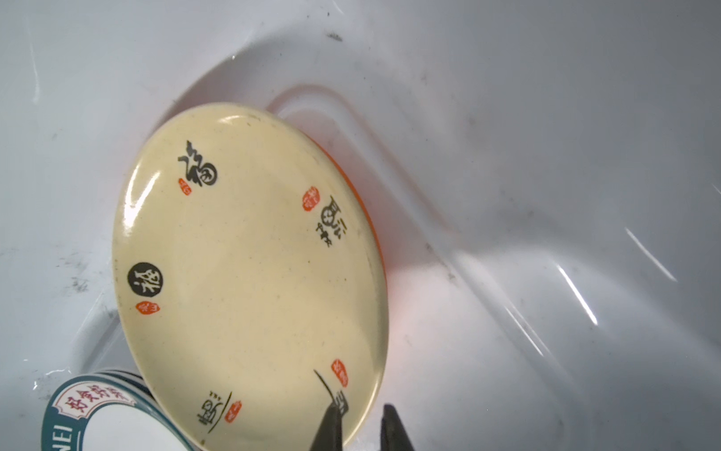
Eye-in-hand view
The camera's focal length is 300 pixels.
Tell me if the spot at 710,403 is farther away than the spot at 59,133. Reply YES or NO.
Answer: NO
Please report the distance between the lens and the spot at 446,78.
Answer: approx. 111 mm
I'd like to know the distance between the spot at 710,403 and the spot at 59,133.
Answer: approx. 302 mm
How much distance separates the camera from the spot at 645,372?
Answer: approx. 100 mm
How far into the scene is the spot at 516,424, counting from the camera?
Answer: approx. 117 mm
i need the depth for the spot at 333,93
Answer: approx. 130 mm
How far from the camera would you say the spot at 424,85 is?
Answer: approx. 115 mm
